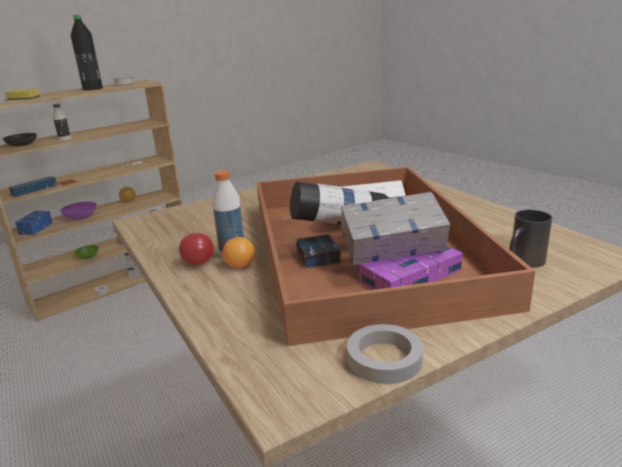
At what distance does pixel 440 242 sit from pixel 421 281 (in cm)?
8.2

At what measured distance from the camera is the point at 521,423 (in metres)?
1.66

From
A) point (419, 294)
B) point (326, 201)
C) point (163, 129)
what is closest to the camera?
point (419, 294)

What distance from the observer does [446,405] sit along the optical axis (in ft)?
5.73

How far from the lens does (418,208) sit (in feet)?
3.15

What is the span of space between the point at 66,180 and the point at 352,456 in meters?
1.73

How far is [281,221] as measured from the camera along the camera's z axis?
1.25 m

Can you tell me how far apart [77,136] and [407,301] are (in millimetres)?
2023

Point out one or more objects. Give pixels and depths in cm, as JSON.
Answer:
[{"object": "mug", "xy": [531, 237], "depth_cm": 96.0}, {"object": "box", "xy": [318, 251], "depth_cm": 102.8}, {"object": "bottle", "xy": [226, 210], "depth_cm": 104.5}]

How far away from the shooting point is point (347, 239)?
0.96 m

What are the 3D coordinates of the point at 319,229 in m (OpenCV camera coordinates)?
(0.021, -0.008, 1.194)

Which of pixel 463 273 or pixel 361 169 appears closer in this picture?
pixel 463 273

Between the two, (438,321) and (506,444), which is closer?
(438,321)

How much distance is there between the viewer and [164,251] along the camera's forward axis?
1141mm

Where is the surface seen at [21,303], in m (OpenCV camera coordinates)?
(-1.409, 0.342, 2.523)

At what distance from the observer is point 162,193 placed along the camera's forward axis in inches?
107.45

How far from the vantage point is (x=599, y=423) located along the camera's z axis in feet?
5.38

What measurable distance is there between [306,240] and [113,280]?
190.2cm
